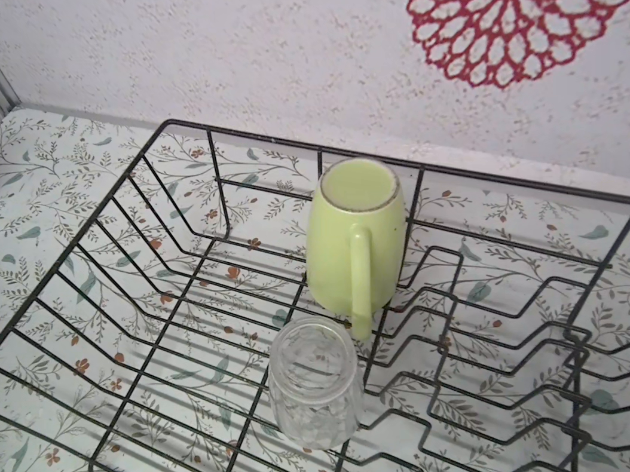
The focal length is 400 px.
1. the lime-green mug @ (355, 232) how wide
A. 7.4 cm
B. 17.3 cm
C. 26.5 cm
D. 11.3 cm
A
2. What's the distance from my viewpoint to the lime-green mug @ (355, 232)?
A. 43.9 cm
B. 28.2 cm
B
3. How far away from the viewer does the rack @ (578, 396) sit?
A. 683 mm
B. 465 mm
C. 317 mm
C
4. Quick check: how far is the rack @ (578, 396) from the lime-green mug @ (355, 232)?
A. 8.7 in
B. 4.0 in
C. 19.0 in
A
